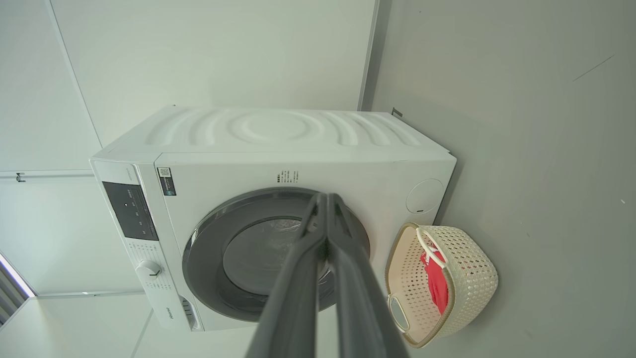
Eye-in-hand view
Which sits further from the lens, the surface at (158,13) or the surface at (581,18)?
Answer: the surface at (158,13)
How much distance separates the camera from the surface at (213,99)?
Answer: 95.5 centimeters
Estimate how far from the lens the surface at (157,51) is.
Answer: 83.7 centimeters
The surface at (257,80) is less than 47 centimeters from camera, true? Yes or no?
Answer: no
